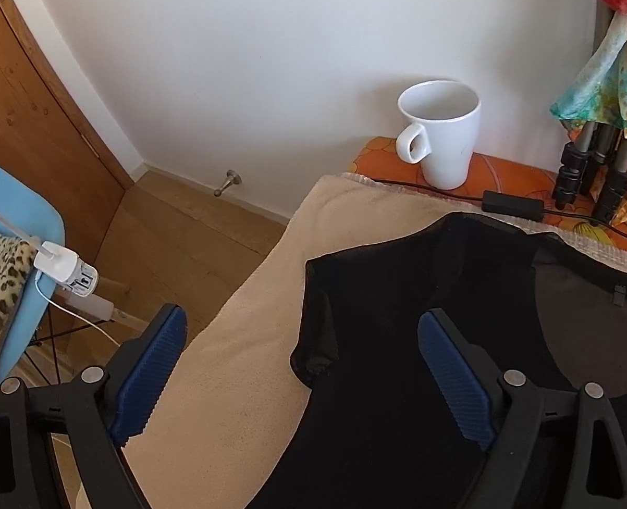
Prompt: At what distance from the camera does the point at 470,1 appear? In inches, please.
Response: Looks like 7.7 inches.

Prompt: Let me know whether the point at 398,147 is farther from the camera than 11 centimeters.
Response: yes

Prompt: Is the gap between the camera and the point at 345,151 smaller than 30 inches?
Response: yes

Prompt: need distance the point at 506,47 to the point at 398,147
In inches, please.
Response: roughly 6.1 inches

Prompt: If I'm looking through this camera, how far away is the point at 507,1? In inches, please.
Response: Estimated at 6.8 inches.

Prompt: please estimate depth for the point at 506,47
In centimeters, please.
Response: The camera is 21.2 centimeters from the point at 506,47.

